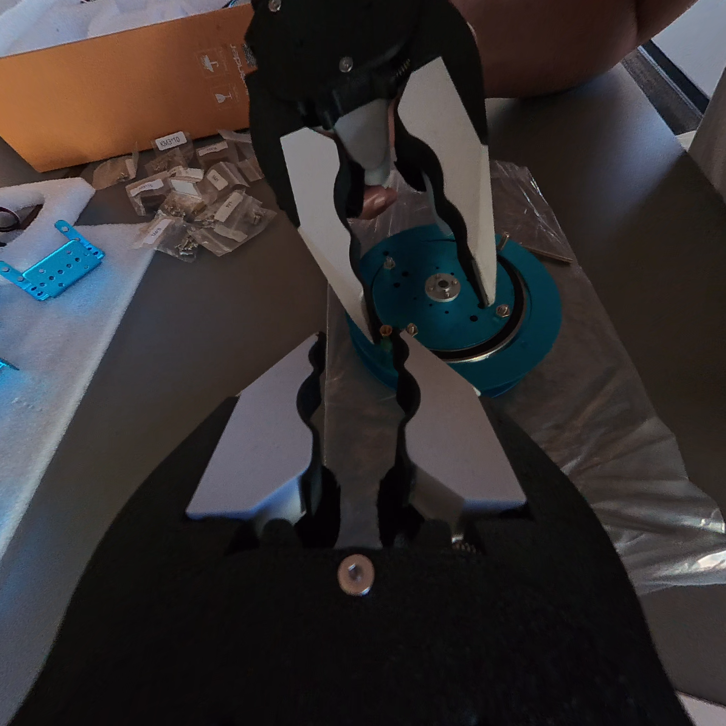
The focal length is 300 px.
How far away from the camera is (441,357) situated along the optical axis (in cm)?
15.9

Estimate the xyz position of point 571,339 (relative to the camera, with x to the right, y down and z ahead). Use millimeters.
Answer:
(126, -14, 184)

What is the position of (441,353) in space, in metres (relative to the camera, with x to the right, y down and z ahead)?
(0.041, -0.005, 0.160)

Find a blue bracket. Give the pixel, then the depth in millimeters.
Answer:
(59, 267), 223 millimeters

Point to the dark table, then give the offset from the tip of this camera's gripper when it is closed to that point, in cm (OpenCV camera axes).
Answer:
(235, 314), offset (-9.0, -2.0, 6.2)

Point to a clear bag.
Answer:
(589, 452)

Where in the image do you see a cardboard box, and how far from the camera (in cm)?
[98, 90], 28.3 cm

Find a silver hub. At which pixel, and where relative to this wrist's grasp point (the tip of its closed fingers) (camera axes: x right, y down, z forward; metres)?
(442,286), offset (0.046, -0.030, 0.024)

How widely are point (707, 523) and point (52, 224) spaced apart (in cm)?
46.1

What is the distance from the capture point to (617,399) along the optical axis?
164mm

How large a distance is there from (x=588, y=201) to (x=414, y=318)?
191 mm

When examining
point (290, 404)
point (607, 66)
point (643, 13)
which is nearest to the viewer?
point (290, 404)

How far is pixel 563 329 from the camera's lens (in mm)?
187

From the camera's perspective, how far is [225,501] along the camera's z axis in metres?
0.065

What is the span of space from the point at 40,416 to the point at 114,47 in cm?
31.5

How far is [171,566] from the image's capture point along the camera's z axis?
54 millimetres

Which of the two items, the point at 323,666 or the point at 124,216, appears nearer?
the point at 323,666

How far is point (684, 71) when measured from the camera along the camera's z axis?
162.9 cm

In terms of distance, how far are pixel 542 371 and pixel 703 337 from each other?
0.317ft

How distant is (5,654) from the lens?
0.439ft

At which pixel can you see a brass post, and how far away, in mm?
[386, 329], 162 mm

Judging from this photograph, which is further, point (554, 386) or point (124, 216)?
point (124, 216)

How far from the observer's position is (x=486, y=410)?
0.089 m
